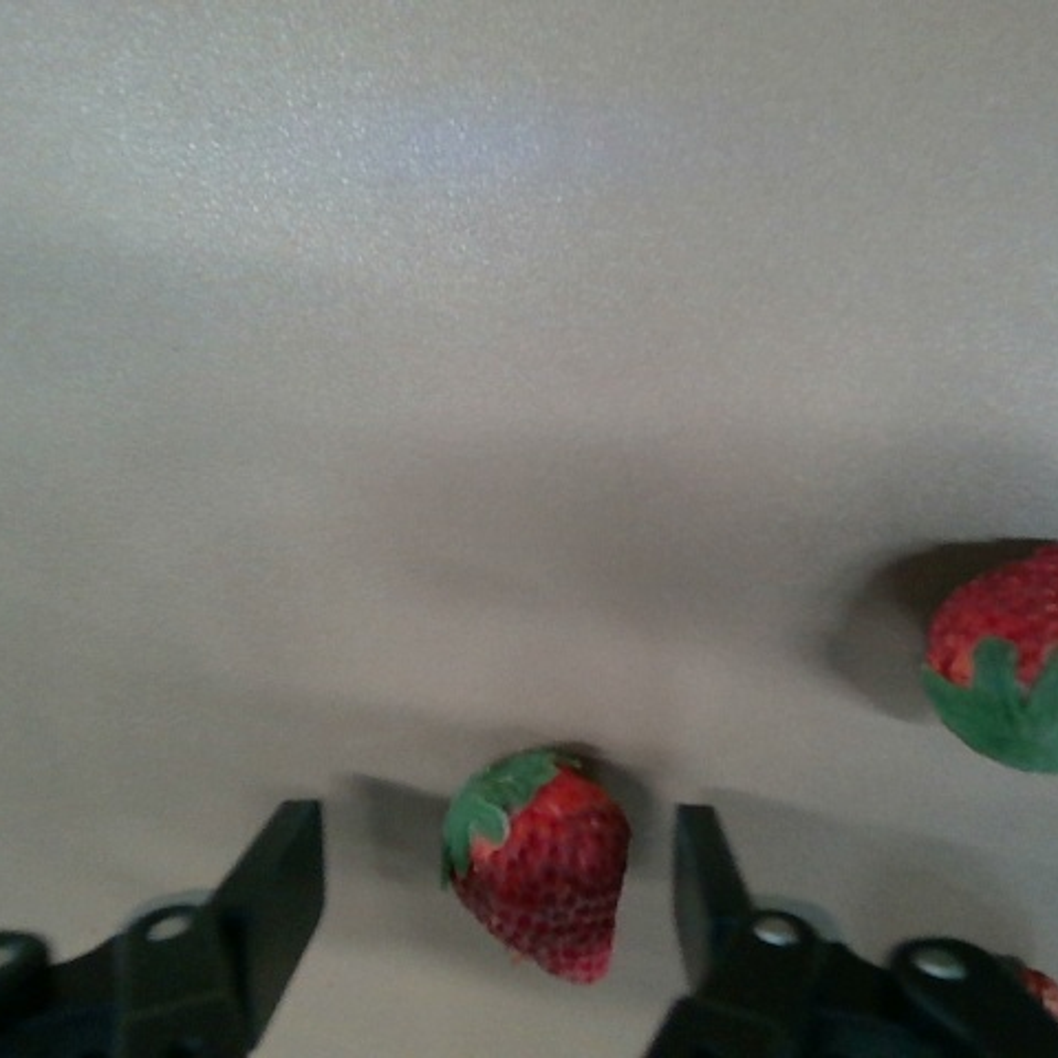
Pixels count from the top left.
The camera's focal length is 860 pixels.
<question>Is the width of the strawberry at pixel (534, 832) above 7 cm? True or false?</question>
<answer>false</answer>
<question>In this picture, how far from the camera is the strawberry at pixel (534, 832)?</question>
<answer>The strawberry at pixel (534, 832) sits about 13.9 cm away.</answer>
